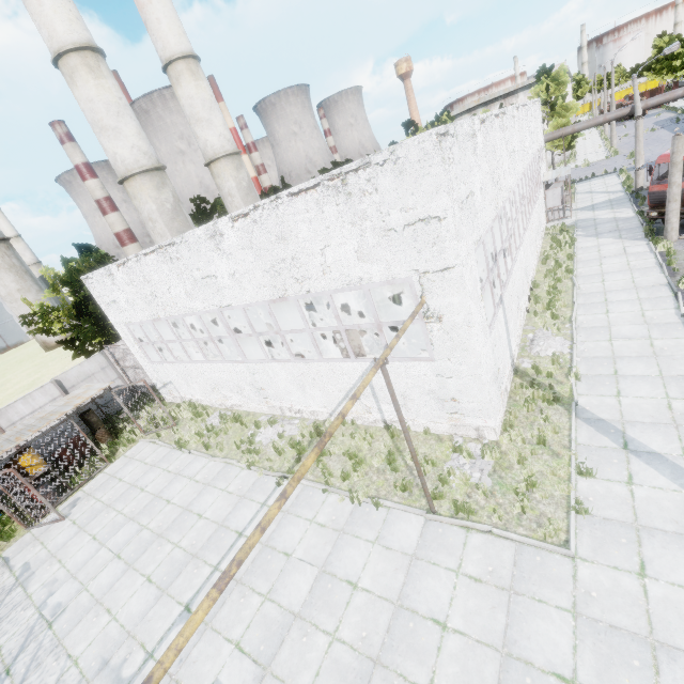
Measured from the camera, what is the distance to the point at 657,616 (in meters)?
5.56

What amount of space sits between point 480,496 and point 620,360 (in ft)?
21.9

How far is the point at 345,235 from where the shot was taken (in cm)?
855

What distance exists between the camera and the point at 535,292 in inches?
648

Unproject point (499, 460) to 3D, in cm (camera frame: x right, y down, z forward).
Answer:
(420, 314, 910)

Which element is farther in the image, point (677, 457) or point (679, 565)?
point (677, 457)

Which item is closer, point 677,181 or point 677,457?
point 677,457

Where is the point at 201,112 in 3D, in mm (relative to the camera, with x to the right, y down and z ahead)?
(-9940, -16213, 24188)

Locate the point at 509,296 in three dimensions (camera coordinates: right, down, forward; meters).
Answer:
(5.83, -1.58, 11.92)

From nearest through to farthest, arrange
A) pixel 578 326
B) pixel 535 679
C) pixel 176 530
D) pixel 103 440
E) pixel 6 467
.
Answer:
pixel 535 679 < pixel 176 530 < pixel 578 326 < pixel 6 467 < pixel 103 440

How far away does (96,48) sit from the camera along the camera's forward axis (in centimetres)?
1870

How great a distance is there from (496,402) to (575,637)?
5.14 meters

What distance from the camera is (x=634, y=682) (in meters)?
5.05

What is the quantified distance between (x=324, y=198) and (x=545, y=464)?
28.1 ft

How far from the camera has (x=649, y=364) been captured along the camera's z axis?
33.4 ft

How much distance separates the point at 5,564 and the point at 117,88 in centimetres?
2367

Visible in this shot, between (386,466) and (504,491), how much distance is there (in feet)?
10.7

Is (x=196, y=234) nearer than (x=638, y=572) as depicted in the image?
No

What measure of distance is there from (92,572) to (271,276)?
35.0 feet

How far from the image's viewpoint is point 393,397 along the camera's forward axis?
22.8 feet

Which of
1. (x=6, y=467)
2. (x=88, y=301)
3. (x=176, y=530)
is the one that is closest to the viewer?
(x=176, y=530)

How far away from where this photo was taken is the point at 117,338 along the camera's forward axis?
74.6 ft

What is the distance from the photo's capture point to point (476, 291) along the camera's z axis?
8.39 metres
